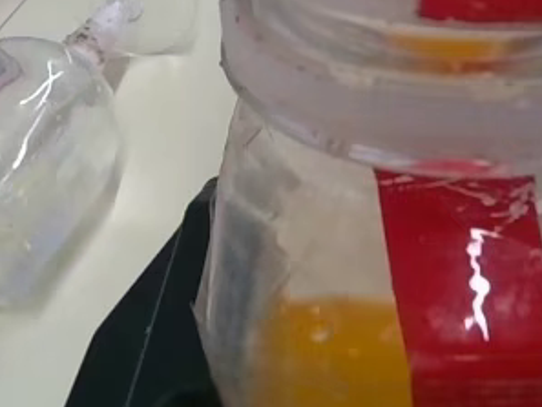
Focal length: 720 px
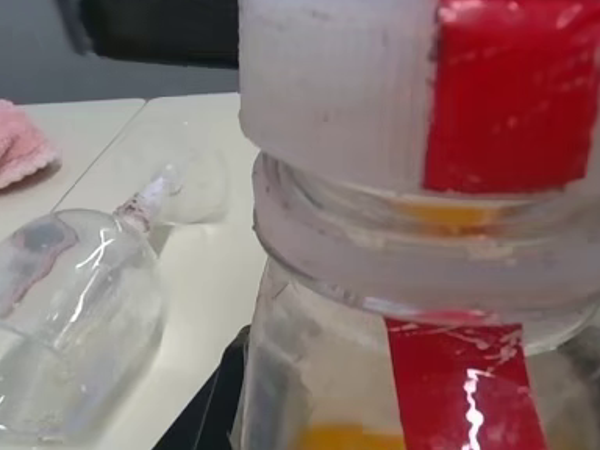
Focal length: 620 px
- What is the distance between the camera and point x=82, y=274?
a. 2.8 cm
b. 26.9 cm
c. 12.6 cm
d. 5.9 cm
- b. 26.9 cm
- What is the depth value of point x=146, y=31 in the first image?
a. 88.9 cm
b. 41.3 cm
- b. 41.3 cm
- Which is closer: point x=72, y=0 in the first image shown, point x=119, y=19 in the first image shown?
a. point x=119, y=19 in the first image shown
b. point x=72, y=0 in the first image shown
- a. point x=119, y=19 in the first image shown
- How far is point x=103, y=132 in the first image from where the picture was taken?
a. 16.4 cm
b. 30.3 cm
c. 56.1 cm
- b. 30.3 cm
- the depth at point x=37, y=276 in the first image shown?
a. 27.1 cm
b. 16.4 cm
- a. 27.1 cm
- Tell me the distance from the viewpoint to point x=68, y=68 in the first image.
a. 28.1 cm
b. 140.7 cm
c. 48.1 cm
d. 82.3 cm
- a. 28.1 cm
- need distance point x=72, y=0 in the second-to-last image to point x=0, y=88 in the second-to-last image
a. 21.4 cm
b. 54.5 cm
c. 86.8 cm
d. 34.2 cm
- a. 21.4 cm
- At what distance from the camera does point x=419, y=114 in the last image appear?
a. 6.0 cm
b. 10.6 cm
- a. 6.0 cm
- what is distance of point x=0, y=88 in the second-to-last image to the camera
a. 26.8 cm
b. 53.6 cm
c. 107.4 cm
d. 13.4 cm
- a. 26.8 cm
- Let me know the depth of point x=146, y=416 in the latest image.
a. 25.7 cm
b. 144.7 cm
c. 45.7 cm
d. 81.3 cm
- a. 25.7 cm
